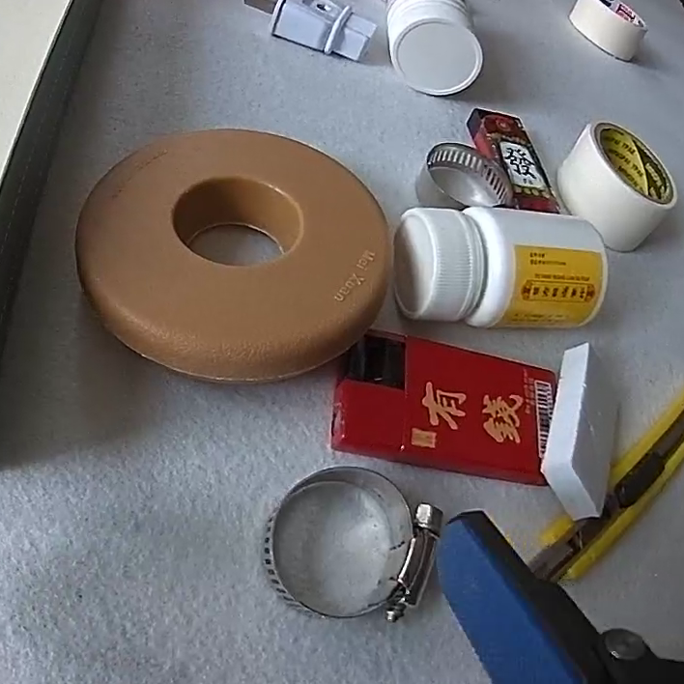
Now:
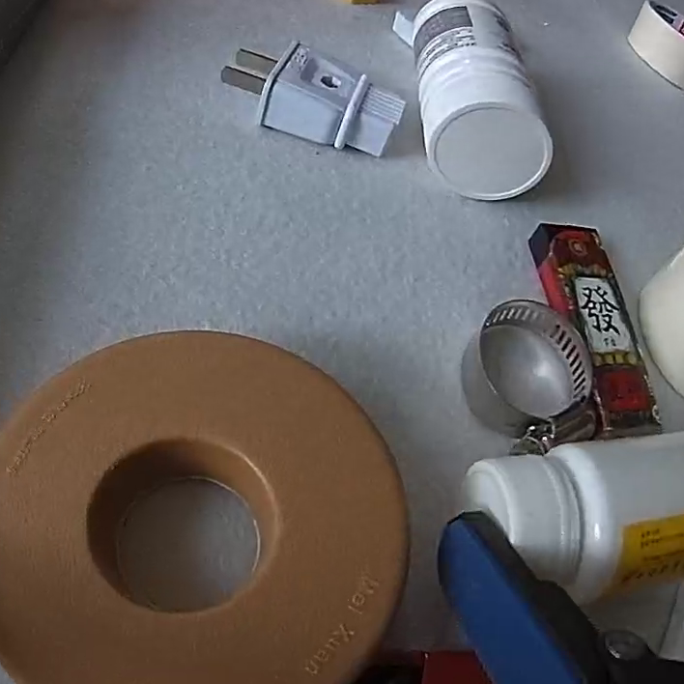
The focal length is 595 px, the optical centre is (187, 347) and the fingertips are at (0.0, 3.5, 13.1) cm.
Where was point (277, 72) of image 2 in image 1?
out of view
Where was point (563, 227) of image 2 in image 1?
[492, 113]
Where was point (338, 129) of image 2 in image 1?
[328, 38]
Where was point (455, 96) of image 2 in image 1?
[410, 15]
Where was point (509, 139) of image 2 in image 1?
[450, 47]
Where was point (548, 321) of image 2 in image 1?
[478, 162]
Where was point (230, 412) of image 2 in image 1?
[267, 167]
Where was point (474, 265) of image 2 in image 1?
[425, 131]
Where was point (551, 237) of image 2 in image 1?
[482, 117]
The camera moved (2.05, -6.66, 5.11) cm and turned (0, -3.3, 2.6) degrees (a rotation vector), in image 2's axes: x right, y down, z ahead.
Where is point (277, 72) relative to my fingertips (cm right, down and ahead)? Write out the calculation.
Match in image 1: out of view, so can't triangulate
Depth ≈ 15.9 cm
Right of the camera ≈ 2.6 cm
Down from the camera ≈ -8.0 cm
Offset = (right, down, depth) - fingertips = (2.6, -8.0, 15.9) - (0.0, 3.5, 13.1) = (2.6, -11.5, 2.8) cm
Between the fingers? no
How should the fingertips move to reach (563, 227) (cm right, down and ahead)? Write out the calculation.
Match in image 1: (492, 113)
Lens distortion: too large to triangulate
Depth ≈ 14.9 cm
Right of the camera ≈ 11.2 cm
Down from the camera ≈ -3.6 cm
Offset = (right, down, depth) - fingertips = (11.2, -3.6, 14.9) - (0.0, 3.5, 13.1) = (11.2, -7.1, 1.8) cm
Between the fingers? no
